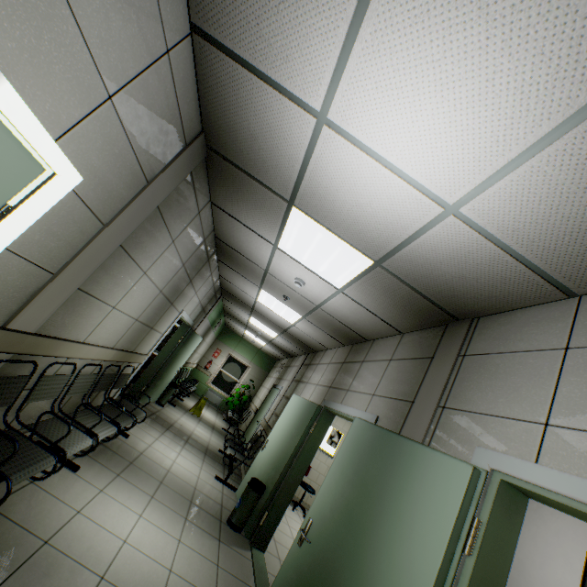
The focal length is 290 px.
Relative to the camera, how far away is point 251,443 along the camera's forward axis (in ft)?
23.5

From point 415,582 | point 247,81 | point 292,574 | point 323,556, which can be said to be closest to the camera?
point 415,582

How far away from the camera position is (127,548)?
8.63 feet

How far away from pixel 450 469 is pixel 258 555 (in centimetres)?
342

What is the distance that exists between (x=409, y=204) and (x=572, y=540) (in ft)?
10.1

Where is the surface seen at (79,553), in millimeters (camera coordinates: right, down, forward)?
(-1672, 2030, 2291)

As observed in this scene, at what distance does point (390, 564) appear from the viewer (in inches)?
69.4

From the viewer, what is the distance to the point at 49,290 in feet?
6.84

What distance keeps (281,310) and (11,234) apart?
477cm

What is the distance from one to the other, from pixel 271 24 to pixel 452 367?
8.93 feet

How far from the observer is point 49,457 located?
7.55 feet

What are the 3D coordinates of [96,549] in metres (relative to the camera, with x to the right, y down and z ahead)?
(-1.62, 2.12, 2.42)

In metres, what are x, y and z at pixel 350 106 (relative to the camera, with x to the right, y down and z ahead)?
(0.33, -1.06, 1.67)

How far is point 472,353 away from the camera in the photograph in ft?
8.01

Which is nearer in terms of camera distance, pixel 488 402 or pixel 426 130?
pixel 426 130

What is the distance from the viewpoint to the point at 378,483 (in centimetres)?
223

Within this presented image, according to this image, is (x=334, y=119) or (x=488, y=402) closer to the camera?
(x=334, y=119)

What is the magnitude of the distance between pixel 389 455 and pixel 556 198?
6.64ft

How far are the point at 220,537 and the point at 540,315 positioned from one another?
4323mm

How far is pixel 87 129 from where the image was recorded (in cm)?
164

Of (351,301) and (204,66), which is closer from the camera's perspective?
(204,66)

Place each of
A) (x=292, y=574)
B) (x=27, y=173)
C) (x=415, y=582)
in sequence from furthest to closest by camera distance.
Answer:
(x=292, y=574) → (x=415, y=582) → (x=27, y=173)

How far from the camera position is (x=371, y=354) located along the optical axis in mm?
4316
